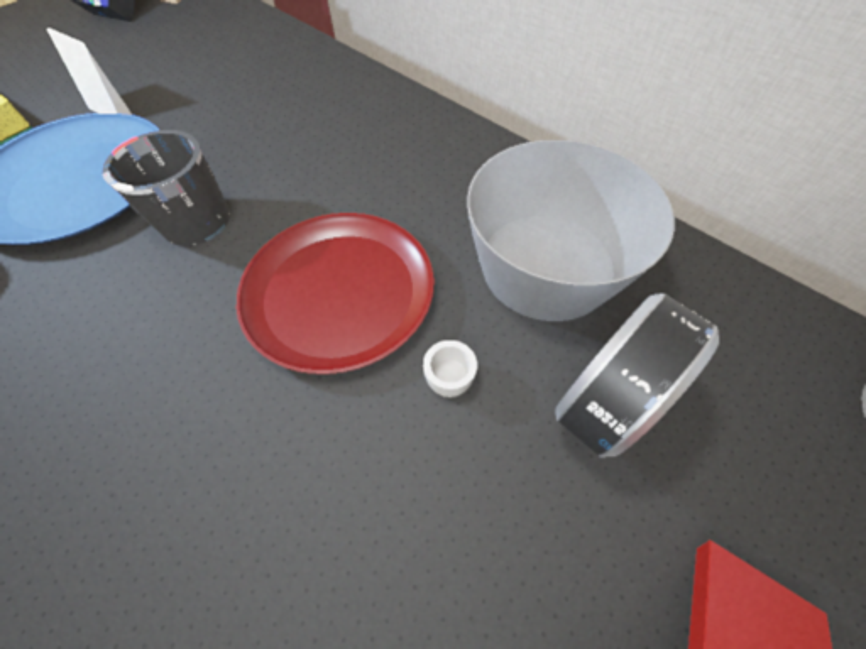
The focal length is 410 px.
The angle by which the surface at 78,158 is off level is 0 deg.
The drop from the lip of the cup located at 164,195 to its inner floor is 52 mm.
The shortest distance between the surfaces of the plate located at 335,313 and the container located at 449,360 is 18 mm.
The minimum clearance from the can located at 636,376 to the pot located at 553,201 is 15 mm.
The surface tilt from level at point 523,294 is 76 deg.
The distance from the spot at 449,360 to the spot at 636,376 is 117 mm.
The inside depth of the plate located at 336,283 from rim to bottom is 9 mm.
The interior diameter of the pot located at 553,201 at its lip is 121 mm.
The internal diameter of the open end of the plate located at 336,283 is 131 mm.
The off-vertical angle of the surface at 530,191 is 14 deg.
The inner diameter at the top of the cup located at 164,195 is 56 mm.
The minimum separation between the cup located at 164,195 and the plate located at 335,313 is 50 mm.
